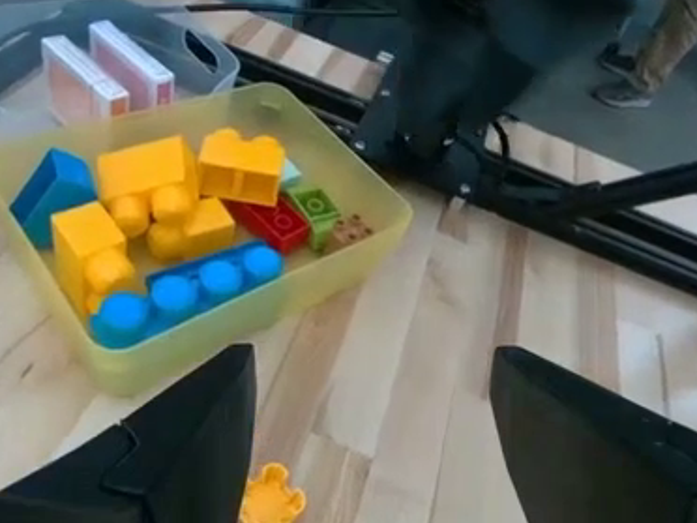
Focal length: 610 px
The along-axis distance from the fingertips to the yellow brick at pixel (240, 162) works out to 14.4 in.
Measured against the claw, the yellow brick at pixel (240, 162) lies left.
